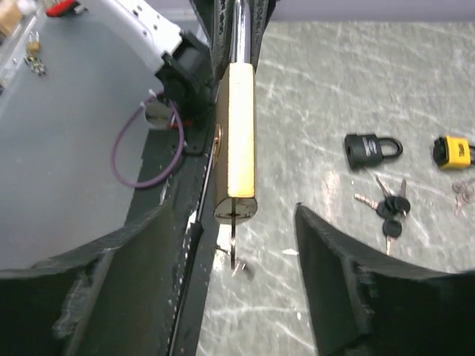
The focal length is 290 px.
required lateral move for the black padlock at <371, 148> = right
the yellow padlock at <453, 152> side relative to gripper (left/right) = right
the black padlock at <371, 148> forward distance from tips along the approach axis (cm) = 25.2
